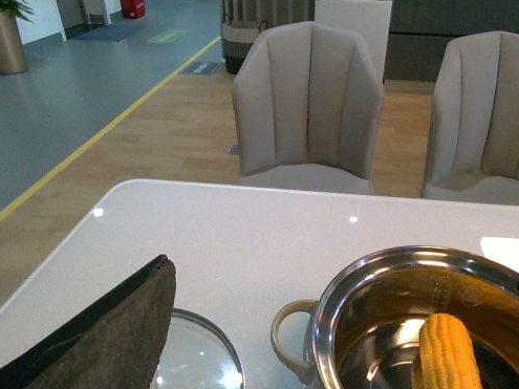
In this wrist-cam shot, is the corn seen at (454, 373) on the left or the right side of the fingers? Going by the photo, right.
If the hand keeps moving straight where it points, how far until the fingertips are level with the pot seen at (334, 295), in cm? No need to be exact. Roughly 21 centimeters.
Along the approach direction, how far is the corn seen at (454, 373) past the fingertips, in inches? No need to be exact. That'd be 5 inches.
